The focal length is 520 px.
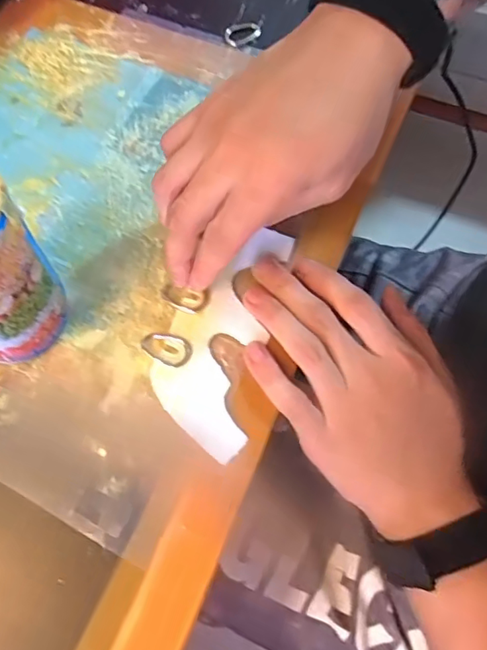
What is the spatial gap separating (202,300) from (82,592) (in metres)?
0.17

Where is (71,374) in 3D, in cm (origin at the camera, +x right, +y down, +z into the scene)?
(-10.4, 2.7, 30.2)

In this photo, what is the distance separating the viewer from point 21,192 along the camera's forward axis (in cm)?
34.1

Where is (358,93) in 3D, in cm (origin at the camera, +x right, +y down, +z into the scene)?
(5.1, -10.9, 24.0)

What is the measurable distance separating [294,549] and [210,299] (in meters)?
0.24

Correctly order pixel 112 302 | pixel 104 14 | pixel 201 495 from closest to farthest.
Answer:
pixel 201 495, pixel 112 302, pixel 104 14

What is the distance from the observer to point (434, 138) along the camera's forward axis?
110.3 centimetres

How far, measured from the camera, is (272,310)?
1.011 feet

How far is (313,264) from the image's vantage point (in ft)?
1.06

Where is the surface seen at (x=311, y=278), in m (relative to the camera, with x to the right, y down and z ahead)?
(0.038, -0.031, 0.320)

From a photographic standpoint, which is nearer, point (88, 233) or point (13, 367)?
point (13, 367)

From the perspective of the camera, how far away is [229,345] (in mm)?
315

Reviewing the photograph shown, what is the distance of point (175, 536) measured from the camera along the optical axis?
282 mm

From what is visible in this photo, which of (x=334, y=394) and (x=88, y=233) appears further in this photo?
(x=88, y=233)

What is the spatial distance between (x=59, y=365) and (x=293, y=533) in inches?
10.03

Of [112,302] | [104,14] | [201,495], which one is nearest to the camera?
[201,495]

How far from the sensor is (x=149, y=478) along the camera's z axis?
28.6 centimetres

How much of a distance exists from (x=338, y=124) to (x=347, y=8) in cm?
5.8

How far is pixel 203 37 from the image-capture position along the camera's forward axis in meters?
0.40

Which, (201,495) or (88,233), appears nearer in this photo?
(201,495)

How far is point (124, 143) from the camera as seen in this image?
35.5 cm

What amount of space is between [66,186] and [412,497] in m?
0.29

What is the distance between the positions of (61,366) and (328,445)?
160 millimetres
